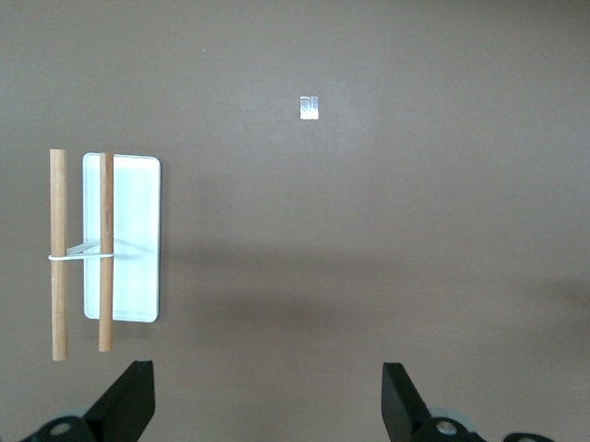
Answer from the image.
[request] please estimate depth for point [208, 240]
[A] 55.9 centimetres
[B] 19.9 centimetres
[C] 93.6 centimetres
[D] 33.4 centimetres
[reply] A
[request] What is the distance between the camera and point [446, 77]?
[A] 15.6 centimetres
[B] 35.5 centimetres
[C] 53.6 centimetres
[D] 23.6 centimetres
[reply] C
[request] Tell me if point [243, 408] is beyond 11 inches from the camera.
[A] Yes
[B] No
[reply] A
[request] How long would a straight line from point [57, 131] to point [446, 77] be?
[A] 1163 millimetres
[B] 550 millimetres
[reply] B
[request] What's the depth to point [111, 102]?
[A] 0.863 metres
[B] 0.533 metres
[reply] B
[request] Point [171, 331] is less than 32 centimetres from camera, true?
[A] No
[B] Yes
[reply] A
